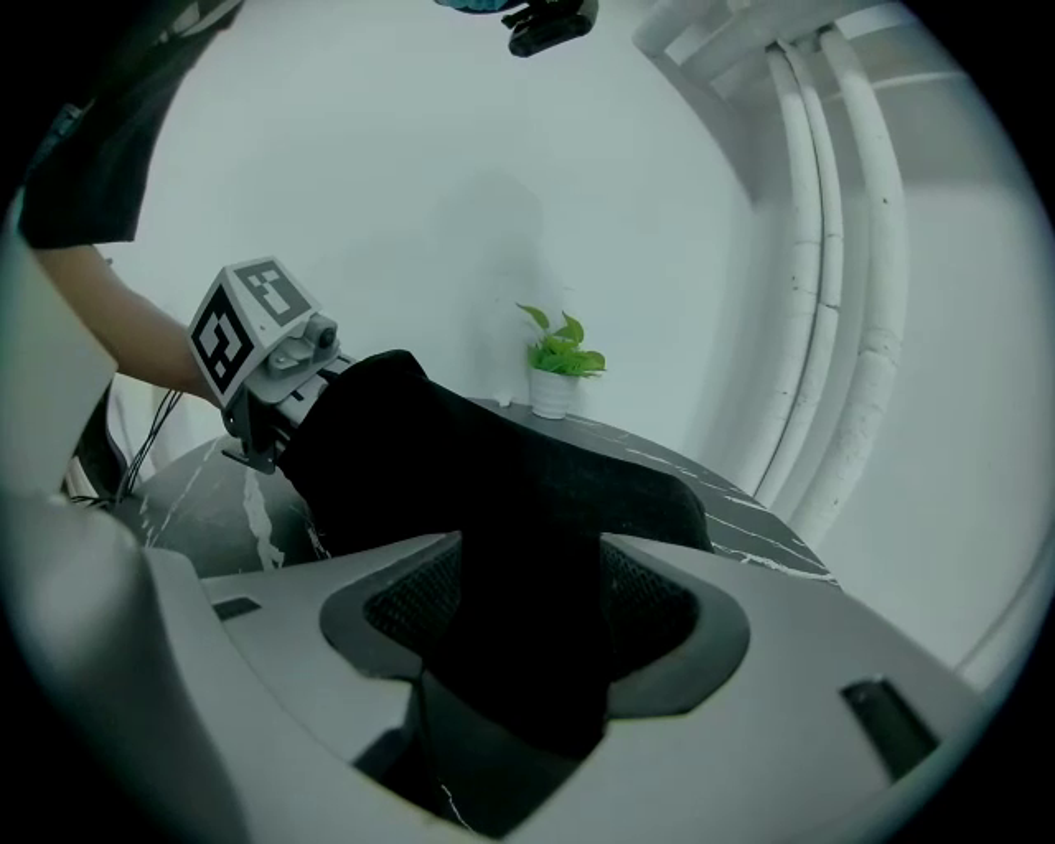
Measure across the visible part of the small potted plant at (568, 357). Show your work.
Real span ~ 15.0 cm
Edge pixels: (529, 363), (599, 353)
Apparent span = sqrt((599 - 529)**2 + (363 - 353)**2) = 71 px
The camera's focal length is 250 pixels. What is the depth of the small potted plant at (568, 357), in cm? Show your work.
Distance from the camera = focal length * real span / apparent span = 250 * 15.0 / 71 = 52.8 cm
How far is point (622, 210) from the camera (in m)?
0.45
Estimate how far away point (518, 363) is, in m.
0.57
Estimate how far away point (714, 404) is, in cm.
67.3
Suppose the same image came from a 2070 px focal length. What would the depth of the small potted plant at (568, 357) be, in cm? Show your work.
Distance from the camera = focal length * real span / apparent span = 2070 * 15.0 / 71 = 437.3 cm
